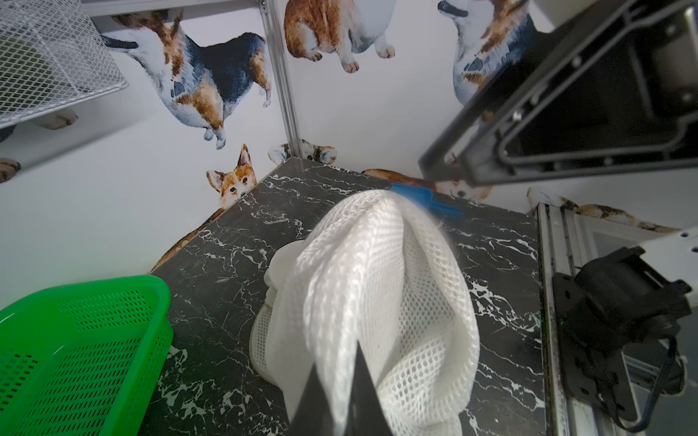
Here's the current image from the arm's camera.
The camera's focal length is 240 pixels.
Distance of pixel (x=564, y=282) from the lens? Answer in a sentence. The z-distance from the camera to pixel (x=564, y=282) is 17.3 inches.
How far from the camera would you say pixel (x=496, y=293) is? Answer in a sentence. Looking through the camera, pixel (x=496, y=293) is about 17.4 inches away.
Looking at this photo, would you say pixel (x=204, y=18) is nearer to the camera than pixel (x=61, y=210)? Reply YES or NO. NO
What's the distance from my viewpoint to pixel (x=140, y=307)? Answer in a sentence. Looking through the camera, pixel (x=140, y=307) is about 16.3 inches away.
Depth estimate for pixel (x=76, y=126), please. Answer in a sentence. The scene depth at pixel (x=76, y=126) is 15.5 inches.
